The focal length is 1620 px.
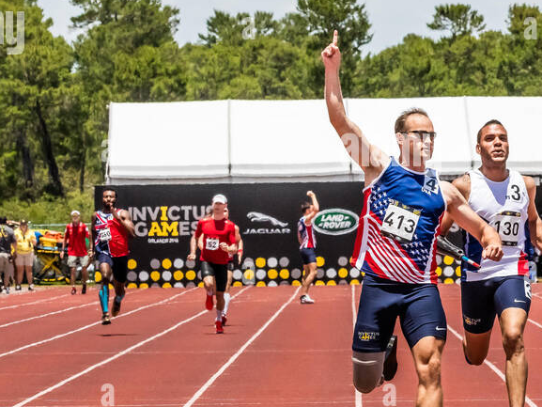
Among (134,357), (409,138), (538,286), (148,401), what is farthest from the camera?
(538,286)

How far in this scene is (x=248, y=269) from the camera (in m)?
41.1

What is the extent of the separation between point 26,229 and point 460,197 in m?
35.7

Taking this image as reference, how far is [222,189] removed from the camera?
41.2 meters

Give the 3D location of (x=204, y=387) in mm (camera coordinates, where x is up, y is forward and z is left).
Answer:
(-1763, 15606, 636)

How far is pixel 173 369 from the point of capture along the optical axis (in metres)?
17.6

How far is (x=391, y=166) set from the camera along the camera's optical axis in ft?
29.4

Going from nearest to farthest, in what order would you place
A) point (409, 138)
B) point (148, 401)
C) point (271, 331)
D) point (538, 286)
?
1. point (409, 138)
2. point (148, 401)
3. point (271, 331)
4. point (538, 286)

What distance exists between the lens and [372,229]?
895cm

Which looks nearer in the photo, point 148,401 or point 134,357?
point 148,401

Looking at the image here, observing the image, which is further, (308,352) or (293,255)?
(293,255)

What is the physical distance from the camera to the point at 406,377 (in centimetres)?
1625

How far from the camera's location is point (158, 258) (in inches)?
1610

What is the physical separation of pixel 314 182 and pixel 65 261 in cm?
939

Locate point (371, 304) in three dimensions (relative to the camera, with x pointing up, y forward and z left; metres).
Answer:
(-0.56, 8.96, -0.56)

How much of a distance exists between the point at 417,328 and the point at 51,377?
8.60m

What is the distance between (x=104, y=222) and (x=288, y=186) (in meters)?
18.4

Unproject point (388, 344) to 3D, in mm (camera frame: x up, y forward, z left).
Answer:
(-802, 9199, -667)

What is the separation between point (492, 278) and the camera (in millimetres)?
10169

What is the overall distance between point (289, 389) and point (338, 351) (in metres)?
4.71

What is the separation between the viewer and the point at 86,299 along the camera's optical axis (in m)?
35.4

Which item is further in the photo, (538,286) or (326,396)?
(538,286)

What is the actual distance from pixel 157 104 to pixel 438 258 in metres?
9.35
